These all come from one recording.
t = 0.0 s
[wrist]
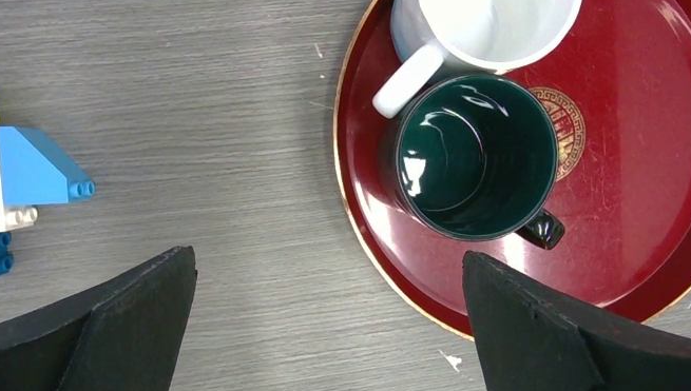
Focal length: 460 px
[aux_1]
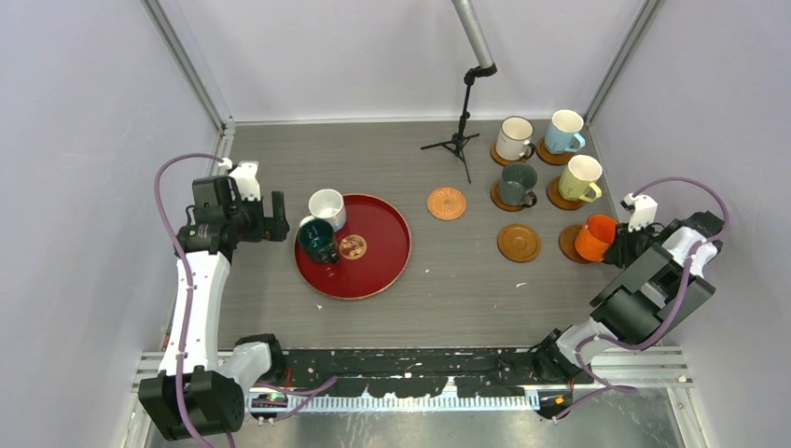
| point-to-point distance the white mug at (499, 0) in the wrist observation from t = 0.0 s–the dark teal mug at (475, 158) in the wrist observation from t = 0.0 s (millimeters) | 105 |
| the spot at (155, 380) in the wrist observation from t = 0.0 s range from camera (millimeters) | 116 |
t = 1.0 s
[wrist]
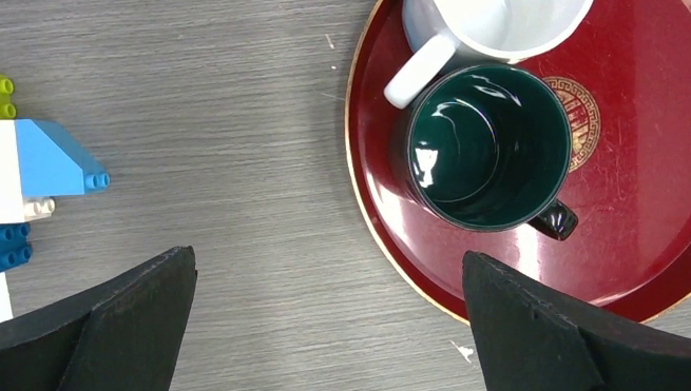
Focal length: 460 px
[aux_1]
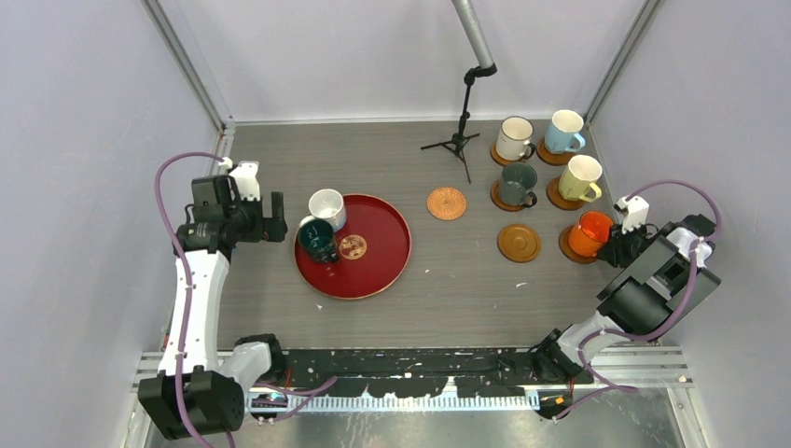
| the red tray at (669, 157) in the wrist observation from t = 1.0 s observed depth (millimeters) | 338 |
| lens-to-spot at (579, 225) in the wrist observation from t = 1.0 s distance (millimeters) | 337 |
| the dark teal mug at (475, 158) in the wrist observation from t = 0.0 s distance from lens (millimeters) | 318 |
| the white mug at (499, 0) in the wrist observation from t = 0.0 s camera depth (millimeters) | 303 |
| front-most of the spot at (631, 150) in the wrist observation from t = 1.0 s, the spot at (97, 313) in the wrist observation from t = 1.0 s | spot at (97, 313) in the wrist observation from t = 1.0 s |
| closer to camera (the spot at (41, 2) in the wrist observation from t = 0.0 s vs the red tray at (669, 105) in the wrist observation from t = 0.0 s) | spot at (41, 2) in the wrist observation from t = 0.0 s |
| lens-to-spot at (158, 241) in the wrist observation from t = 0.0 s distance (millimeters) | 311 |
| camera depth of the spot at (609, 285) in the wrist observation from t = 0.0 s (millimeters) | 346 |
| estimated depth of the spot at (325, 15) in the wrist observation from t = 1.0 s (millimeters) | 312 |
